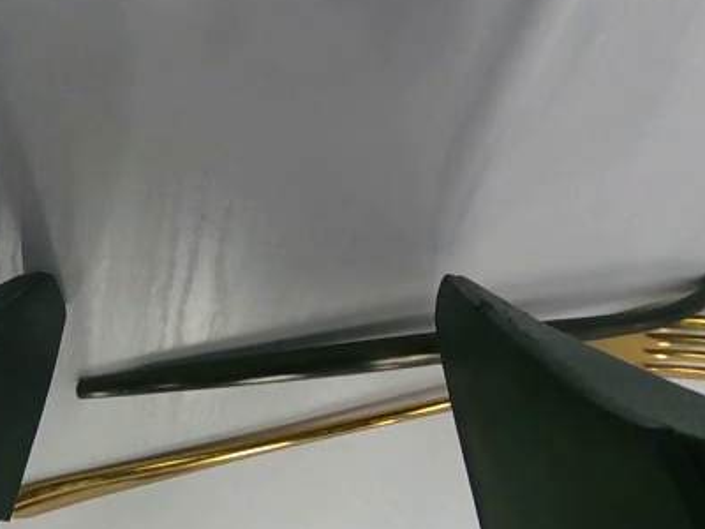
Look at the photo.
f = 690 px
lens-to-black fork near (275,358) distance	17 centimetres
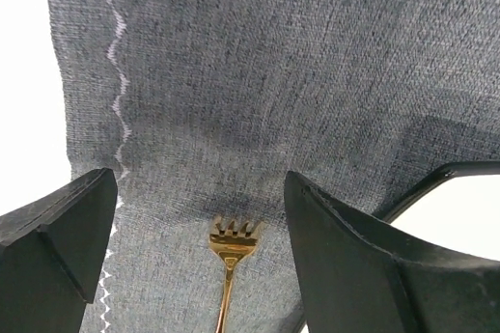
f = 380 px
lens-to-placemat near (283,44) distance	12 centimetres
